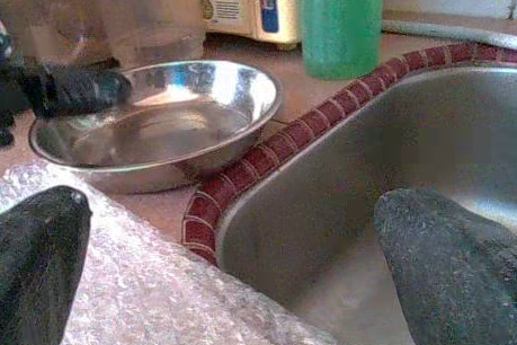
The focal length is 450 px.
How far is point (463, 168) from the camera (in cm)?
38.8
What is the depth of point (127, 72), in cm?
36.2
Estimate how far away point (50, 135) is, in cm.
28.5
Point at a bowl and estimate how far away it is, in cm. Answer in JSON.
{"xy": [192, 118], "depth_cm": 33.4}
